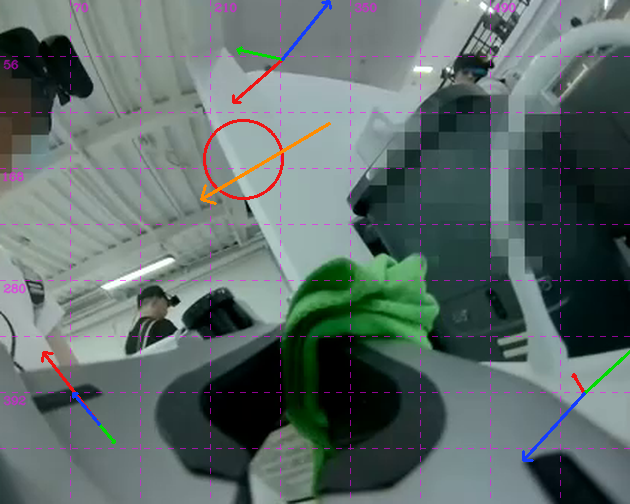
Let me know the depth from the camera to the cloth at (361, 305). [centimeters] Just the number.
9.3

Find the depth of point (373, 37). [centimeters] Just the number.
348.9

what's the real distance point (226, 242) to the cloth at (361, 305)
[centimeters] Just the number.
399.9

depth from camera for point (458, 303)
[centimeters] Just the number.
55.3

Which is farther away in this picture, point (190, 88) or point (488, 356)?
point (190, 88)

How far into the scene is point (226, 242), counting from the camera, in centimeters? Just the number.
376.6

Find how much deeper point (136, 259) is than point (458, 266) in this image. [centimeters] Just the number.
214.5

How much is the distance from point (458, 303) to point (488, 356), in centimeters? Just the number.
17.8

